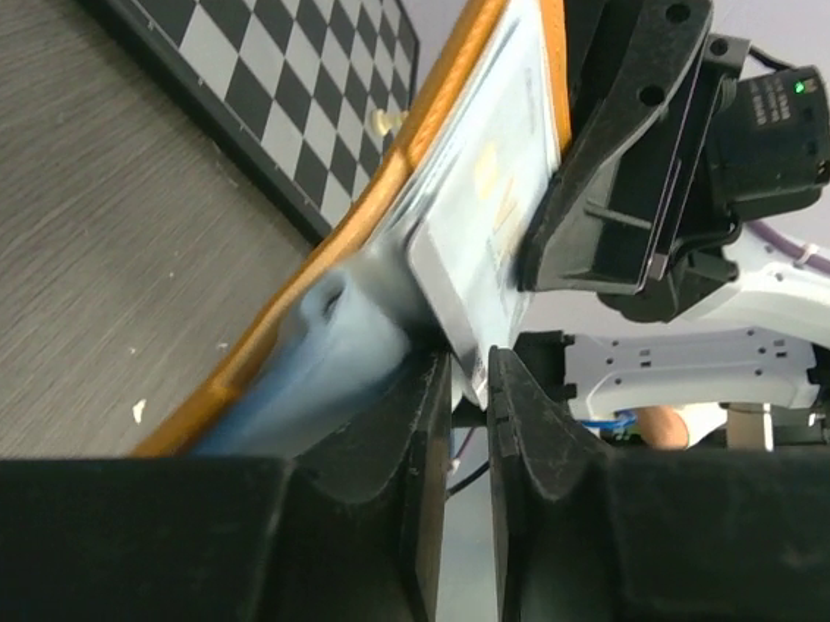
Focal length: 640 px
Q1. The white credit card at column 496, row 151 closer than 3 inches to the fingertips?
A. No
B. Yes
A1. B.

